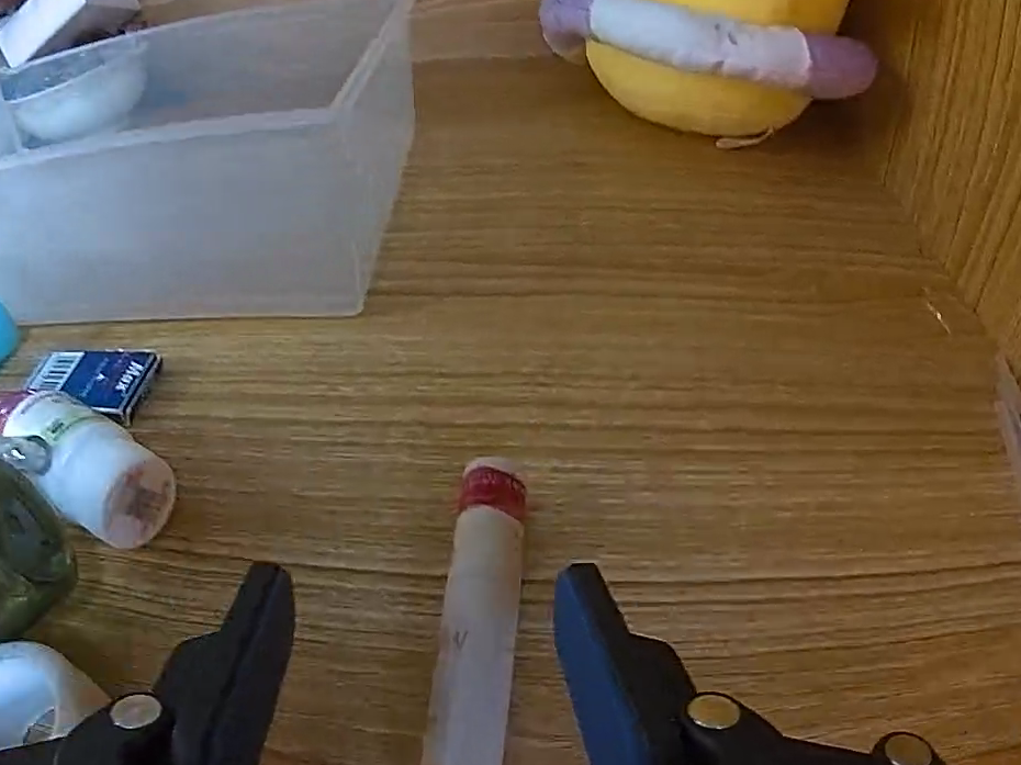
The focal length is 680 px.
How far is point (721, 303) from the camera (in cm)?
20.7
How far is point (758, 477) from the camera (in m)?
0.16
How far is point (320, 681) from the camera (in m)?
0.14
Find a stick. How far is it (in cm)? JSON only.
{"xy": [477, 654], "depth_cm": 12.6}
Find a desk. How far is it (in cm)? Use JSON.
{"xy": [652, 369], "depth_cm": 18.9}
